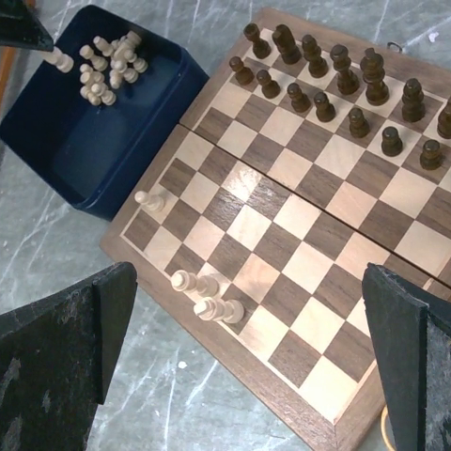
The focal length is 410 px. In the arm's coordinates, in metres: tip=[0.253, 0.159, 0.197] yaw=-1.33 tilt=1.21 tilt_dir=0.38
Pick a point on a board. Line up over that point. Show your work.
Board: pixel (235, 230)
Where the gripper would land: (339, 314)
Gap right in the image ≈ -0.083 m
Gap up in the image ≈ 0.073 m
Image right, in the arm's axes = (cos(yaw), sin(yaw)) = (cos(-1.33), sin(-1.33)) = (0.238, -0.971)
Image up, in the arm's axes = (-sin(yaw), cos(yaw)) = (0.971, 0.238)
Move = gap right · image right + gap up · image up = -0.083 · (0.238, -0.971) + 0.073 · (0.971, 0.238) = (0.051, 0.098) m
New position = tip + move = (0.253, 0.159) + (0.051, 0.098) = (0.304, 0.257) m
Length of the move = √(0.051² + 0.098²) = 0.110 m
Lined up before the move (within 0.02 m)? 0.110 ≥ 0.02, so no
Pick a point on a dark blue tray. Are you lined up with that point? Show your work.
Dark blue tray: pixel (88, 146)
Where the gripper would land: (339, 314)
Gap right in the image ≈ -0.284 m
Gap up in the image ≈ 0.204 m
Image right, in the arm's axes = (cos(yaw), sin(yaw)) = (cos(-1.33), sin(-1.33)) = (0.238, -0.971)
Image up, in the arm's axes = (-sin(yaw), cos(yaw)) = (0.971, 0.238)
Move = gap right · image right + gap up · image up = -0.284 · (0.238, -0.971) + 0.204 · (0.971, 0.238) = (0.130, 0.324) m
New position = tip + move = (0.253, 0.159) + (0.130, 0.324) = (0.383, 0.483) m
Length of the move = √(0.130² + 0.324²) = 0.349 m
Lined up (within 0.02 m)? 0.349 ≥ 0.02, so no
